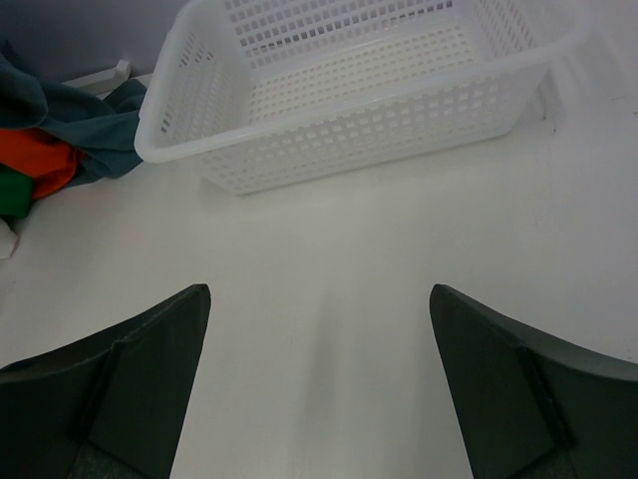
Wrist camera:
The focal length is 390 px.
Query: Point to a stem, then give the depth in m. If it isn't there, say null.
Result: null
Query: I'm checking: the surface at (180, 404) further than 0.2 meters from the camera? (yes/no)
Result: no
